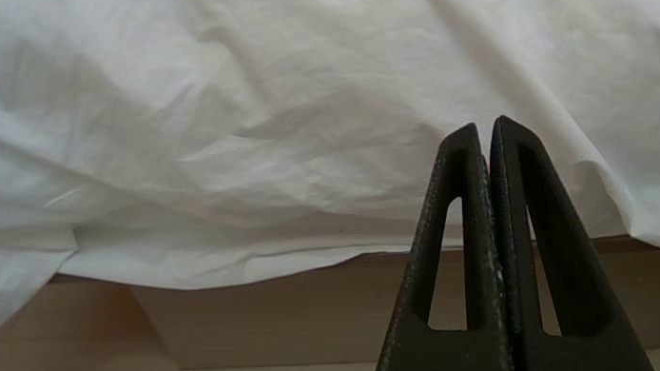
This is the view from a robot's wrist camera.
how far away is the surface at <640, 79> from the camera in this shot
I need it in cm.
39.8
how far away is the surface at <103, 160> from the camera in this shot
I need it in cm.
53.6
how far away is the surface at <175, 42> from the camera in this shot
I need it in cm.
48.3
